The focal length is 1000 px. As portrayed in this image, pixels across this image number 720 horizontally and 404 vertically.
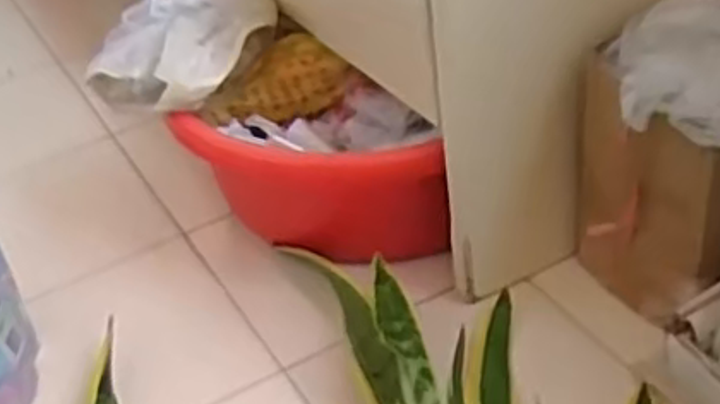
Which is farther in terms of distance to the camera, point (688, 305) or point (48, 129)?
point (48, 129)

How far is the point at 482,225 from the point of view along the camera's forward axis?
110.9cm

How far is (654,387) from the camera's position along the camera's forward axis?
3.296ft

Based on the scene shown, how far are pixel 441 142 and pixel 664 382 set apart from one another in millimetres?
330

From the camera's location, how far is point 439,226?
1.11 meters

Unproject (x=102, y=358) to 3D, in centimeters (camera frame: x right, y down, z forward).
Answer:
(-28.2, 17.1, 109.5)

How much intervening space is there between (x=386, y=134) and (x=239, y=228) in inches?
11.01

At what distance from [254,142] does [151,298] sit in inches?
8.85

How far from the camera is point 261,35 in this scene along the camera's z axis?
121.5 centimetres

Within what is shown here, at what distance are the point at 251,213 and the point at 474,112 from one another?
0.35 m

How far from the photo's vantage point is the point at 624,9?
104.1cm

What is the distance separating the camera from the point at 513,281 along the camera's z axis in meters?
1.16

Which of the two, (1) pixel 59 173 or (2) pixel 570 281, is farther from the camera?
(1) pixel 59 173

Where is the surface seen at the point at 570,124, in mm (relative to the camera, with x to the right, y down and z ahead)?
(227, -84, 1082)

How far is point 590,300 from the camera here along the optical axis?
1140 millimetres

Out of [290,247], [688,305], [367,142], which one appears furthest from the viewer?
[290,247]

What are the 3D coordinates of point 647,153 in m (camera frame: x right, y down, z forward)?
(0.275, -0.047, 0.960)

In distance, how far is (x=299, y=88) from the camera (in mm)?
1239

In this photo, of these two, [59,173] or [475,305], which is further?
[59,173]

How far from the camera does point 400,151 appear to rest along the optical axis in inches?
43.23

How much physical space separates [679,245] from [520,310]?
0.22m

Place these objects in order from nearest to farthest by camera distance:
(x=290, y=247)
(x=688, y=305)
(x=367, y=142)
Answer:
(x=688, y=305)
(x=367, y=142)
(x=290, y=247)

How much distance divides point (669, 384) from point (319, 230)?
1.436ft
